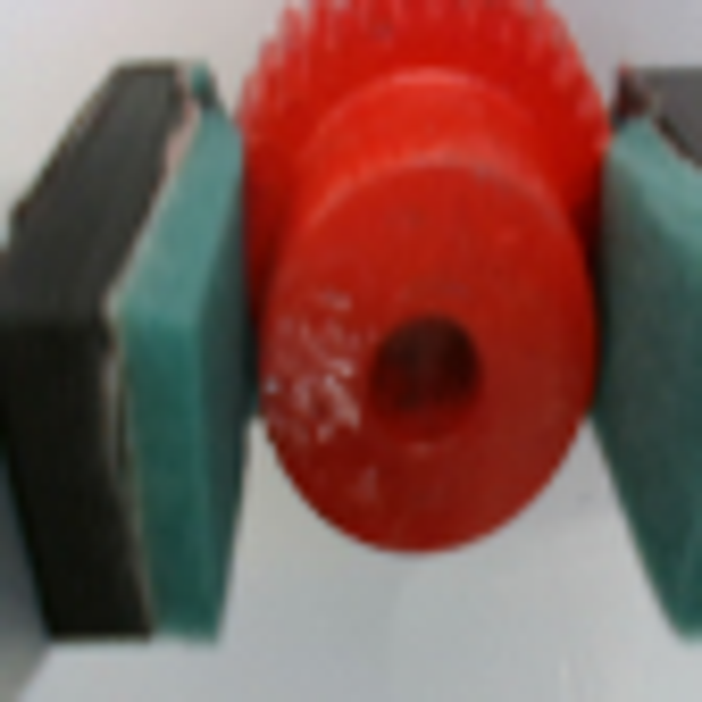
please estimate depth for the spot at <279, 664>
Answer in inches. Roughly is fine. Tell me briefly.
Roughly 14 inches from the viewpoint.
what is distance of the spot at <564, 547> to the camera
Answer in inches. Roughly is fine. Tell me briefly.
Maybe 13 inches.
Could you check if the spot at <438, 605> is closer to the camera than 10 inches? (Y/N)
N
